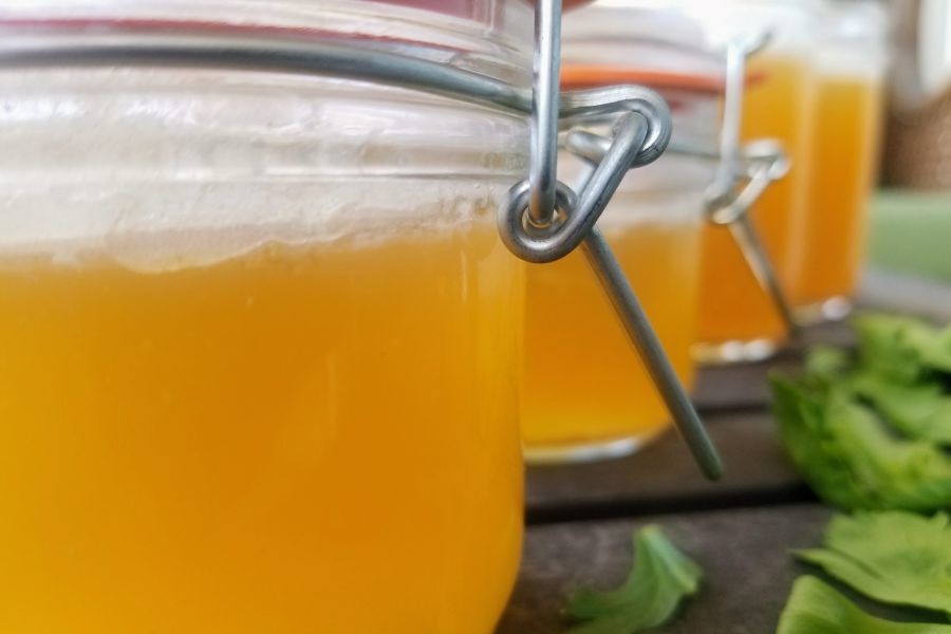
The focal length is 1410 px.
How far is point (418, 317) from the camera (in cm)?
19.6
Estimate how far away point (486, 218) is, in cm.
20.4
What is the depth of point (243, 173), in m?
0.187
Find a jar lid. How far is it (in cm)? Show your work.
Position in the image: (639, 76)
Edge pixels: (561, 74), (722, 85)
Size in the image = sqrt((722 - 561)**2 + (85 - 74)**2) = 161 px
Actual size ~ 2.8 cm
Depth = focal length * actual size / size in the image = 1410 * 2.8 / 161 = 24.5 cm
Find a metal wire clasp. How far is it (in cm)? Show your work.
Position in the image: (746, 178)
Edge pixels: (731, 42), (790, 336)
Size in the image = sqrt((790 - 731)**2 + (336 - 42)**2) = 300 px
Actual size ~ 6.4 cm
Depth = focal length * actual size / size in the image = 1410 * 6.4 / 300 = 30.1 cm
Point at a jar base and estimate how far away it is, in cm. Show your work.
Position in the image: (591, 449)
Edge pixels: (525, 459), (667, 428)
Size in the image = sqrt((667 - 525)**2 + (459 - 428)**2) = 145 px
Actual size ~ 2.8 cm
Depth = focal length * actual size / size in the image = 1410 * 2.8 / 145 = 27.2 cm
